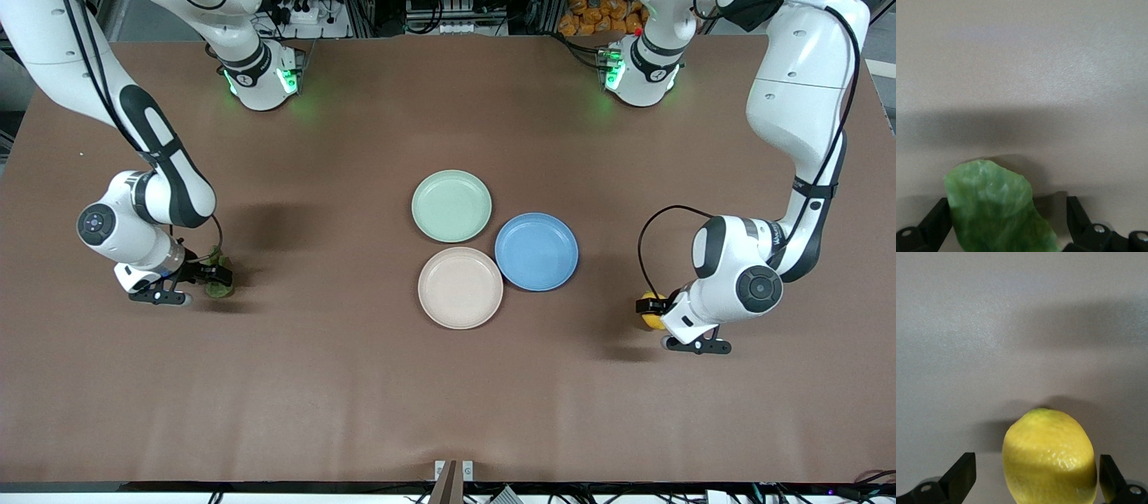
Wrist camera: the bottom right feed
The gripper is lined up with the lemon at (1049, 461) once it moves 10 mm to the right and 20 mm up.
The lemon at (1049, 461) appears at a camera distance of 125 mm.
